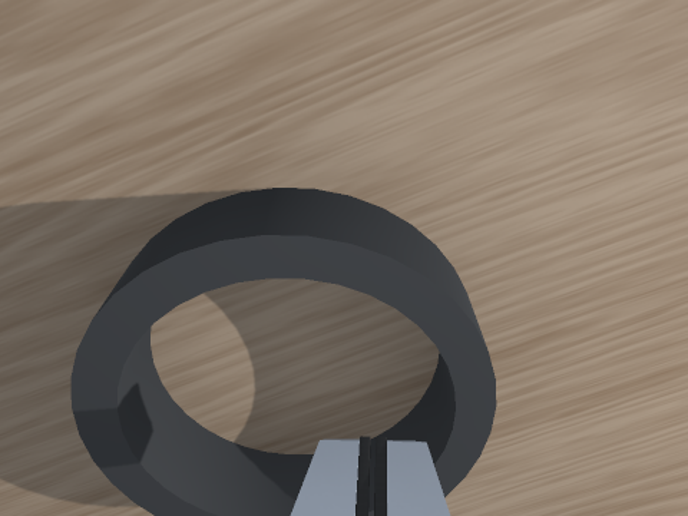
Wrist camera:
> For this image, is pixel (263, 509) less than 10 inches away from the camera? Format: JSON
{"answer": true}
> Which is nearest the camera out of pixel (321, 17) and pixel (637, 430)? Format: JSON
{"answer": "pixel (321, 17)"}
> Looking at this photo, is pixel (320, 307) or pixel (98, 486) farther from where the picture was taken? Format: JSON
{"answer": "pixel (98, 486)"}
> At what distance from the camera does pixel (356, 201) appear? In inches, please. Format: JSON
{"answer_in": 5.0}
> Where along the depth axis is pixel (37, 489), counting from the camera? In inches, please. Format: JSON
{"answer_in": 6.8}
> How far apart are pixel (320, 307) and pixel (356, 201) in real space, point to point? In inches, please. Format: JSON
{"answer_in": 1.2}
